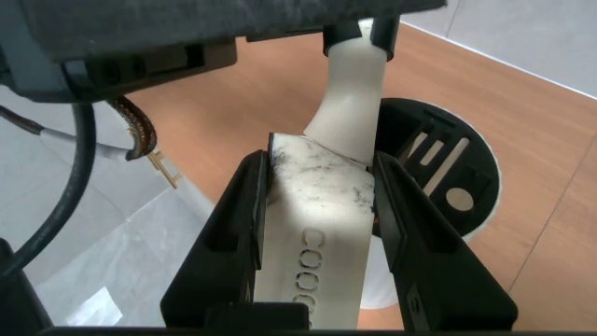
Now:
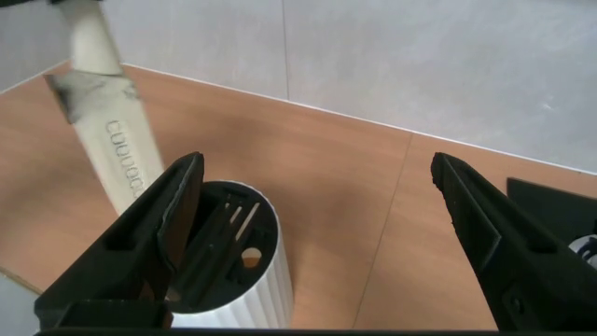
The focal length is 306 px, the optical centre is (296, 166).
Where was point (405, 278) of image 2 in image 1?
[575, 276]
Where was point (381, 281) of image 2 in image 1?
[540, 269]
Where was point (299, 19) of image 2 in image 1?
out of view
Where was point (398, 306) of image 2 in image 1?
[561, 304]
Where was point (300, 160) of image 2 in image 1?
[453, 108]
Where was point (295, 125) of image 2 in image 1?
[450, 68]
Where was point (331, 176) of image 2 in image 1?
[490, 135]
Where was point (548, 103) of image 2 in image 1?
out of view
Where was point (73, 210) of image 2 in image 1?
[212, 108]
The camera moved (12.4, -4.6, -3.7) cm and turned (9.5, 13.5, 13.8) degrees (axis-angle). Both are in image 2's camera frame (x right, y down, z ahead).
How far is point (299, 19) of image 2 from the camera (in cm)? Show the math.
Same point in image 1: out of view, so can't triangulate
Depth ≈ 63.6 cm
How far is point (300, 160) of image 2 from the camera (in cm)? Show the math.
Same point in image 1: (453, 108)
Lens distortion: small
Corrected for the turn = (453, 108) rotated by (-9.5, -13.5, -13.8) degrees = (358, 138)
Shift in x = 358 - 300 = 58 px
Pixels from centre = 358 - 296 = 62 px
Depth = (focal length · move right - pixels from centre · move ahead) / shift = (306 · 12.4 - 62 · (-3.7)) / 58 = (3794.4 - (-229.4)) / 58 = 4023.8 / 58 = 69.4 cm
